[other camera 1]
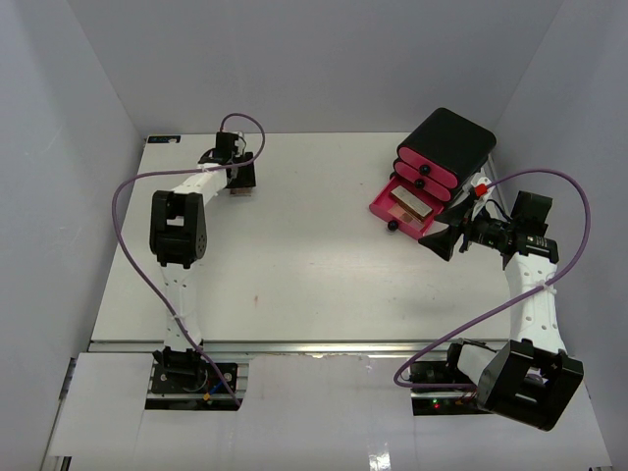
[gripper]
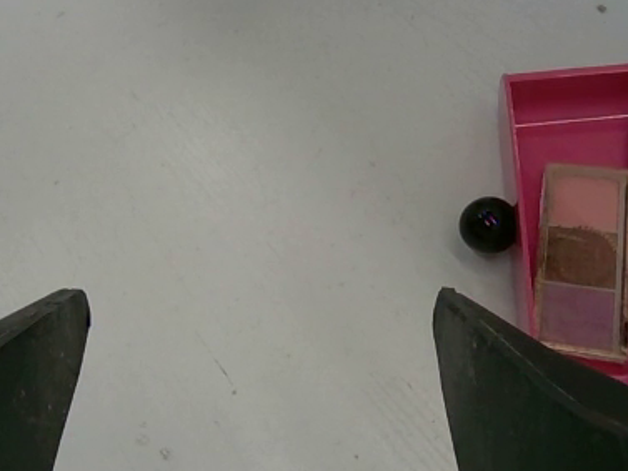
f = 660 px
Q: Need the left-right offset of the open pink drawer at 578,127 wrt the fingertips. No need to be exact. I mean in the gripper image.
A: Maybe 171mm right.
